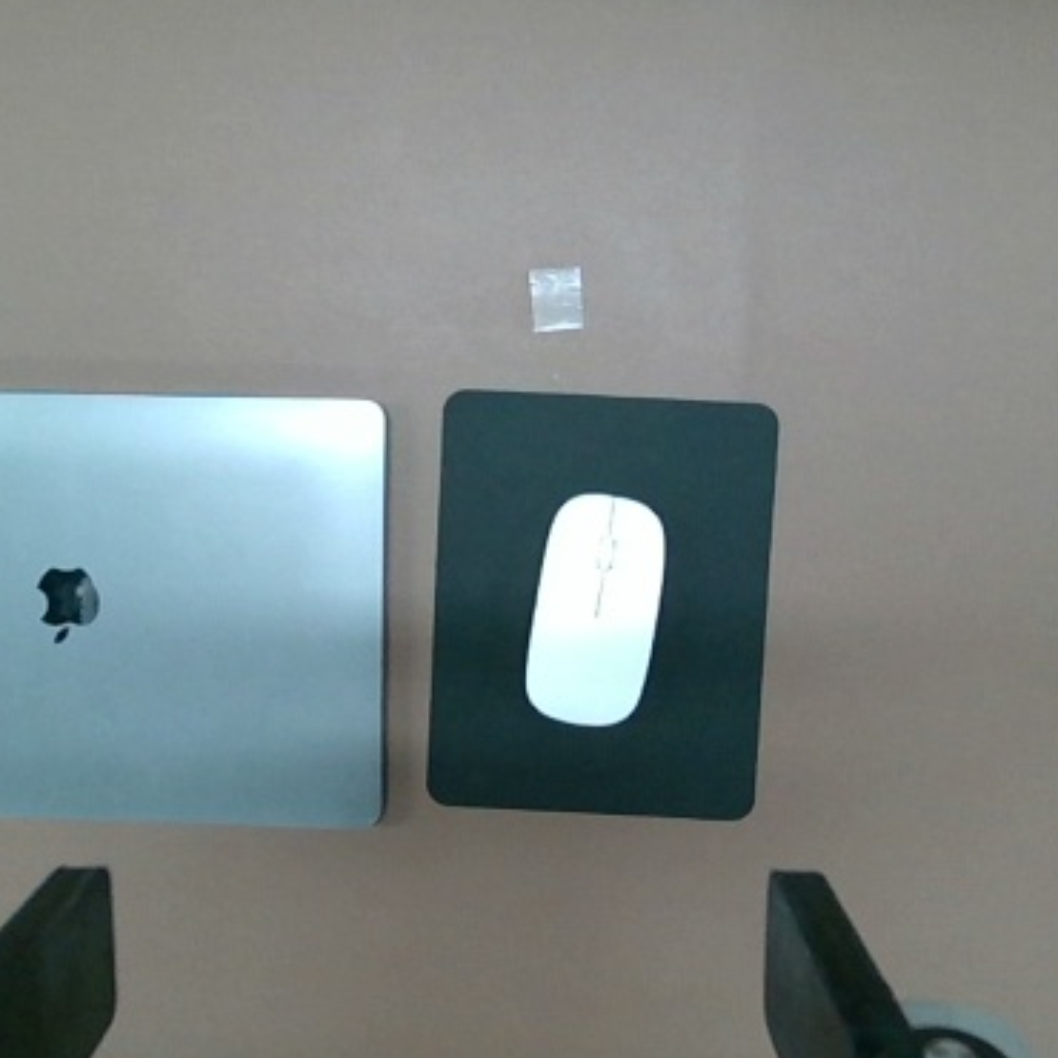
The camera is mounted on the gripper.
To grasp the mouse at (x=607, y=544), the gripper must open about 6.0cm.
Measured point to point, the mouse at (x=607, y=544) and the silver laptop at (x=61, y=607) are 27.0cm apart.
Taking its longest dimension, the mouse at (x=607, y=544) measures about 11.4cm.
